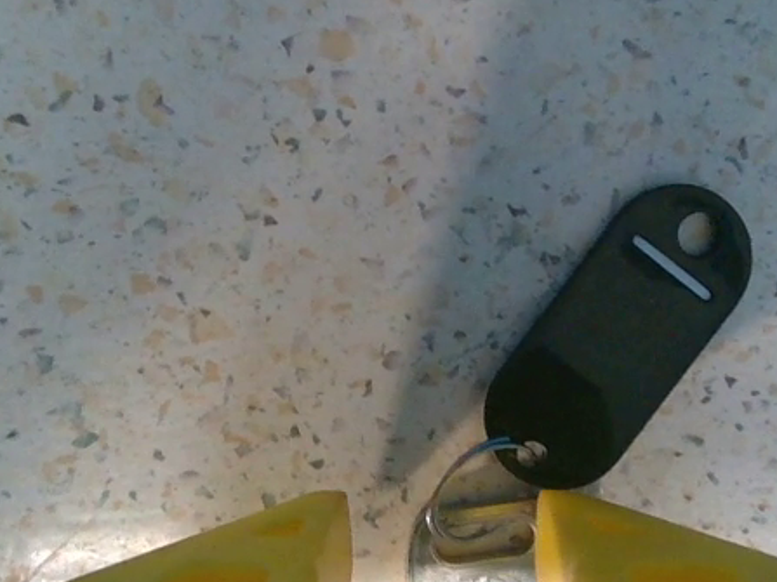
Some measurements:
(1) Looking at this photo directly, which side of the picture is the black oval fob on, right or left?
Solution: right
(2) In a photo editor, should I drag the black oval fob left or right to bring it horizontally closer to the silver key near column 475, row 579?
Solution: left
